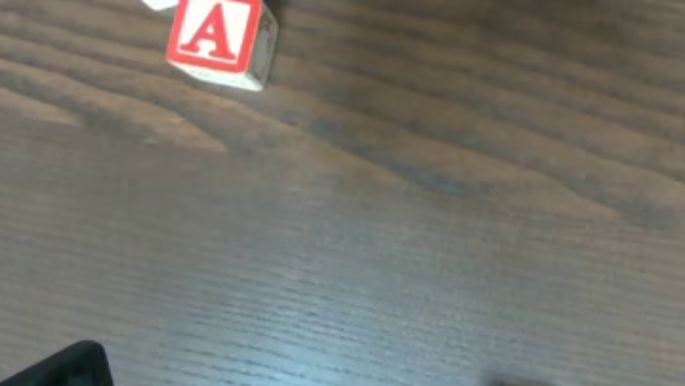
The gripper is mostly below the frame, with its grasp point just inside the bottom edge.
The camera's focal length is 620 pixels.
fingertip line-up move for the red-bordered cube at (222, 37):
7 centimetres to the left, 1 centimetre up
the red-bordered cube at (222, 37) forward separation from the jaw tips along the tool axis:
15 centimetres
